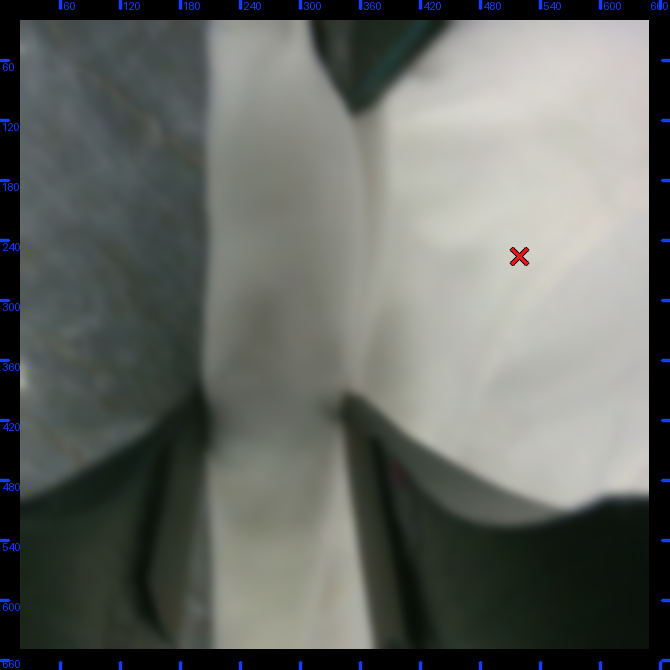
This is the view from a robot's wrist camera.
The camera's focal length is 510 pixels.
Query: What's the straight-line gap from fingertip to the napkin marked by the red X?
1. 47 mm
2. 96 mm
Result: 2. 96 mm
